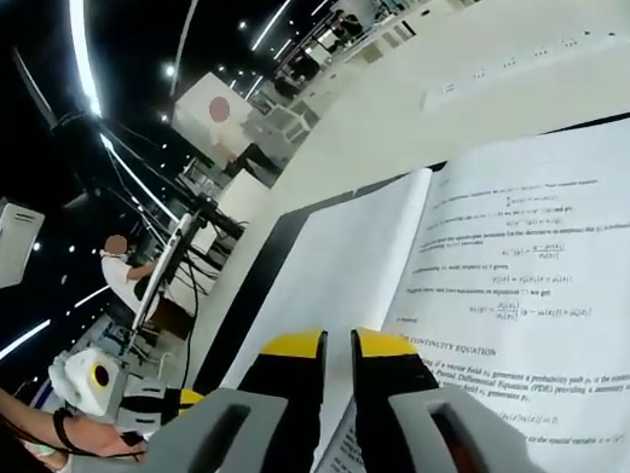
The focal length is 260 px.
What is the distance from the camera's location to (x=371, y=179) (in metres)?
0.255

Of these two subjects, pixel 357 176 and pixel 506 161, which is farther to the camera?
pixel 357 176

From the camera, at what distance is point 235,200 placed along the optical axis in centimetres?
183.8

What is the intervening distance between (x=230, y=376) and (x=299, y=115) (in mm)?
3076

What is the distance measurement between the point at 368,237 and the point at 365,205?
4.6 cm

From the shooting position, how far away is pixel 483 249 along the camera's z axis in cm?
10.2

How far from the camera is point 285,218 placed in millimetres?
396

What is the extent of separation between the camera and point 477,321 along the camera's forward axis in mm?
87

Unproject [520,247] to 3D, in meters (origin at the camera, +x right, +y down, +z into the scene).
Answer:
(0.091, 0.006, 0.086)

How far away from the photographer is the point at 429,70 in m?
0.315

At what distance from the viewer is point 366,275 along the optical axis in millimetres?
165

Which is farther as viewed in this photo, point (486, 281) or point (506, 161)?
point (506, 161)

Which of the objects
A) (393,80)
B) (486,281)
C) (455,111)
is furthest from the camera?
(393,80)

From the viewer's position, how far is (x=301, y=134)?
305.2cm

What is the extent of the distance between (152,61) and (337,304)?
4.114 metres

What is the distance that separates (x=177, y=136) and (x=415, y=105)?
516.9cm

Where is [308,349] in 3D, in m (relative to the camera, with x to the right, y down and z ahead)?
(-0.003, 0.044, 0.092)

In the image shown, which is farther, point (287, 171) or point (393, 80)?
point (287, 171)

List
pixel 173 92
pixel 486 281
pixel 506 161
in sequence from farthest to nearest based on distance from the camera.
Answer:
pixel 173 92 > pixel 506 161 > pixel 486 281

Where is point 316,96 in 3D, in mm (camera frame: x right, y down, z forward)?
(-6, -1490, 2431)

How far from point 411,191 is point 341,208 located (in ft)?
0.325

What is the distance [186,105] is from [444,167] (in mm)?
4729

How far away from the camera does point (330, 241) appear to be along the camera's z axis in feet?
0.777
